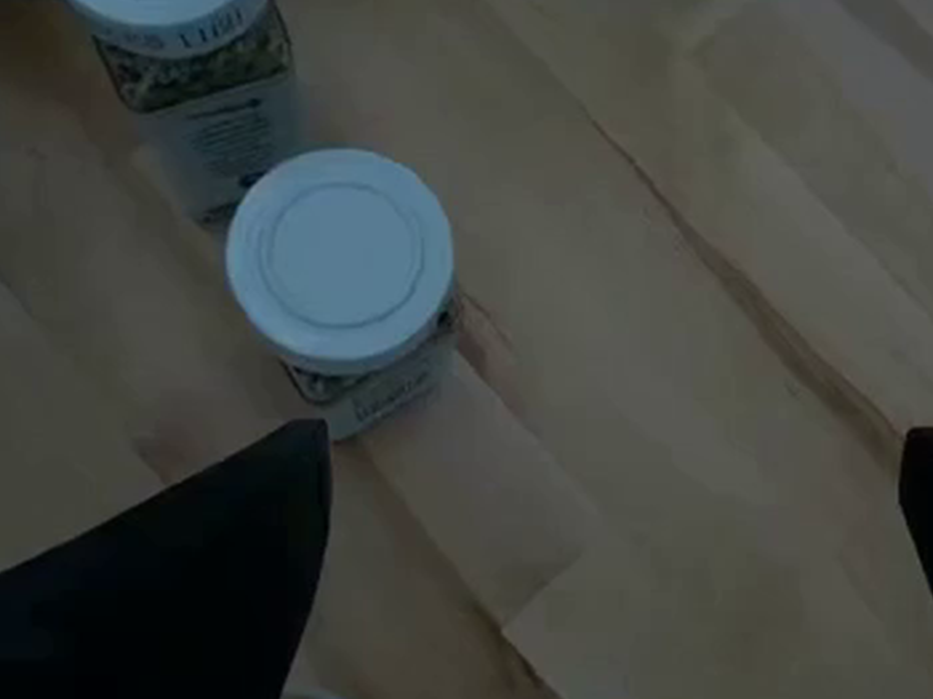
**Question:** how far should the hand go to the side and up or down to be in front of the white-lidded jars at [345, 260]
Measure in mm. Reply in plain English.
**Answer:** The alignment correction needed for the white-lidded jars at [345, 260] in the gripper's own frame is 51 millimeters to the left and 4 millimeters up.

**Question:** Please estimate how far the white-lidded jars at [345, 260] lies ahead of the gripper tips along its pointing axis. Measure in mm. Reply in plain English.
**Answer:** In the gripper's forward direction, the gap from the tips to the white-lidded jars at [345, 260] measures 69 millimeters.

